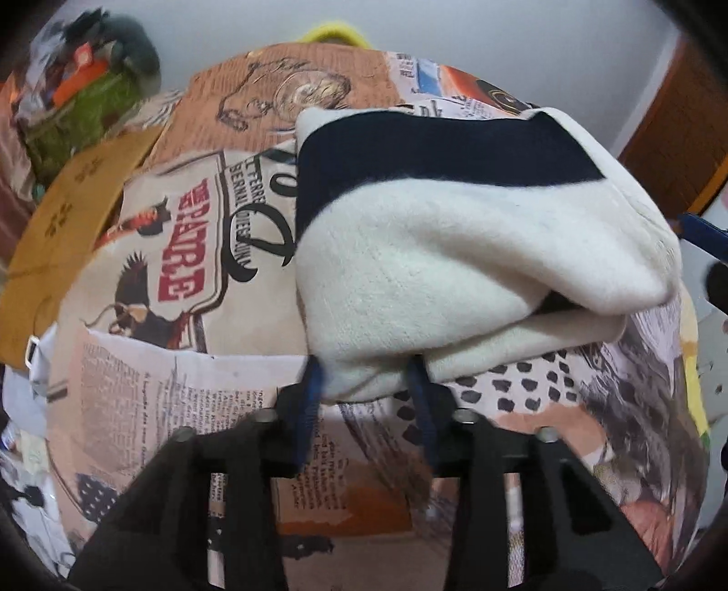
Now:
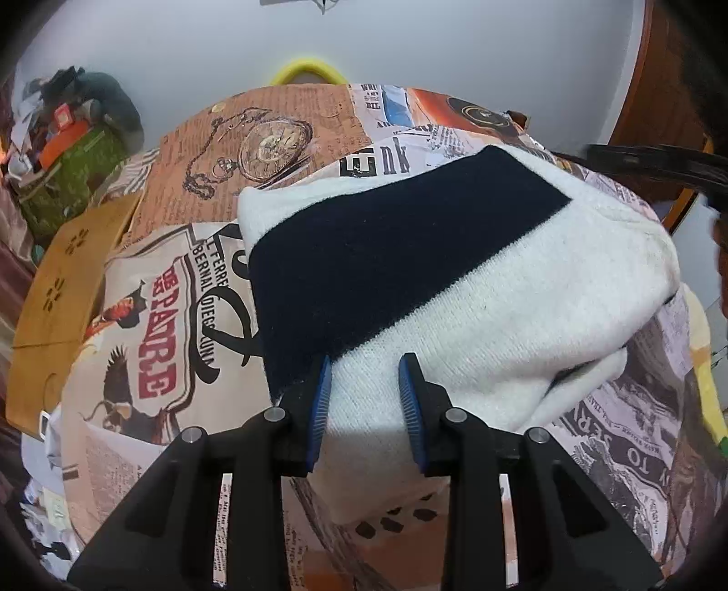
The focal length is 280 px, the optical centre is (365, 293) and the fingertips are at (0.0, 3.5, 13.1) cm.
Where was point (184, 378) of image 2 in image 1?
[214, 281]
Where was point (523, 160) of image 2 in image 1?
[569, 129]
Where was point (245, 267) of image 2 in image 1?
[285, 188]
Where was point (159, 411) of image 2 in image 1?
[180, 314]
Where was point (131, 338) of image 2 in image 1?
[152, 245]
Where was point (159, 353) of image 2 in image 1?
[185, 258]
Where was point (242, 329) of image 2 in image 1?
[282, 237]
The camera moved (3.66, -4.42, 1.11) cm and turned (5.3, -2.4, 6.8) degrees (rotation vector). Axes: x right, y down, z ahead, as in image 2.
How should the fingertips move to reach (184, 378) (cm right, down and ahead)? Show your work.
Match in image 1: (214, 281)
Lens distortion: too large to triangulate
Depth ≈ 17.1 cm
Right of the camera ≈ -13.6 cm
Down from the camera ≈ 6.4 cm
From the fingertips = (right, down, depth) - fingertips = (-13.6, 6.4, 17.1) - (0.0, 3.5, 13.1) = (-13.6, 2.9, 4.0) cm
Between the fingers? no
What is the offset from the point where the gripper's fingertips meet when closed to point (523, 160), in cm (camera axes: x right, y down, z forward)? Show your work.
Match in image 1: (569, 129)
Lens distortion: too large to triangulate
Depth ≈ 16.1 cm
Right of the camera ≈ 11.4 cm
Down from the camera ≈ -9.6 cm
From the fingertips = (right, down, depth) - fingertips = (11.4, -9.6, 16.1) - (0.0, 3.5, 13.1) = (11.4, -13.1, 3.0) cm
Between the fingers? no
